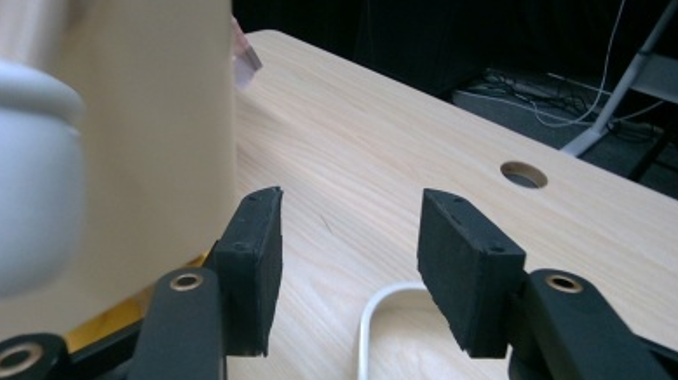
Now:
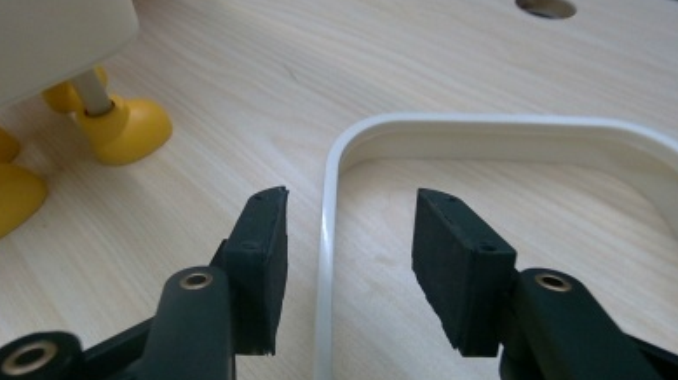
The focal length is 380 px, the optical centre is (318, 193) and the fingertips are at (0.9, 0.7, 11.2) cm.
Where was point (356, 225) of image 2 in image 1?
[378, 366]
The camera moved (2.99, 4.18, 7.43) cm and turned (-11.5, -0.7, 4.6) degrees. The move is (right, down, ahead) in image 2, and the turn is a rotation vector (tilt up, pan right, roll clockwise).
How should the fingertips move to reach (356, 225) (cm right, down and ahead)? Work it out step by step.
Match in image 1: (378, 366)
Lens distortion: small
With the camera's turn undone = (378, 366) rotated by (11.5, 0.7, -4.6) degrees = (389, 276)
Shift in y = 276 - 225 = 51 px
Pixels from centre = 276 - 193 = 83 px
Depth = (focal length × move down - pixels from centre × move ahead) / shift = (380 × 4.18 - 83 × 7.43) / 51 = (1588.4 - 616.69) / 51 = 971.71 / 51 = 19.1 cm
Right of the camera = (x - centre x) × depth / focal length = (356 - 318) × 19.1 / 380 = 1.9 cm
Down from the camera = (y - centre y) × depth / focal length = (225 - 193) × 19.1 / 380 = 1.6 cm
From the fingertips = (right, down, depth) - fingertips = (1.9, 1.6, 19.1) - (0.9, 0.7, 11.2) = (1.0, 0.9, 7.9) cm
Between the fingers? no
